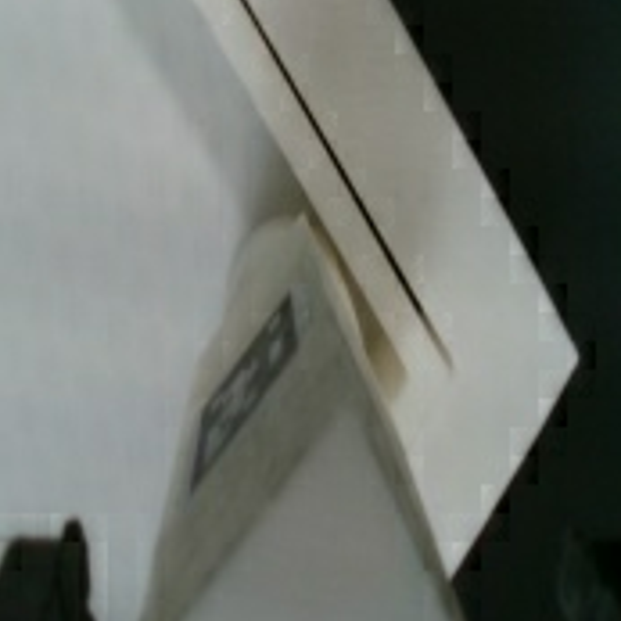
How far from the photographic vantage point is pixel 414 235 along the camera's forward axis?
12.5 cm

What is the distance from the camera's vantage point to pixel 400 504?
0.207 feet

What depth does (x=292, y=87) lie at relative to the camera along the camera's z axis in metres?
0.12

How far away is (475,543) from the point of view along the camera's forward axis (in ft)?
0.54

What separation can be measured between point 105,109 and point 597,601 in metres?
0.12

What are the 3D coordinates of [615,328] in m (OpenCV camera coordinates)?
(0.083, 0.003, 0.159)

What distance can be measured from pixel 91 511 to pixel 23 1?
7.7 cm

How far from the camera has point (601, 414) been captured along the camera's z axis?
0.533ft

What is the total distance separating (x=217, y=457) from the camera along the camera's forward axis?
0.08 metres

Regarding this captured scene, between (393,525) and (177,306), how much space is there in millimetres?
98

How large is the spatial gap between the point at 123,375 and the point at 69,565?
0.08 metres

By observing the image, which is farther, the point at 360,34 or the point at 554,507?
the point at 554,507

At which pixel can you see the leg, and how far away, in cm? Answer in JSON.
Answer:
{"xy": [274, 421], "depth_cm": 7.4}

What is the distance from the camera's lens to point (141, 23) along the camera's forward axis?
139mm

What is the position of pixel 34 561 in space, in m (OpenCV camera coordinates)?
(-0.036, 0.019, 0.074)

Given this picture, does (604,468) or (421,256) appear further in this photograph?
(604,468)

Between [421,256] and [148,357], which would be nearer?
[421,256]

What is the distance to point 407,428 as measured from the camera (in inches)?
5.14
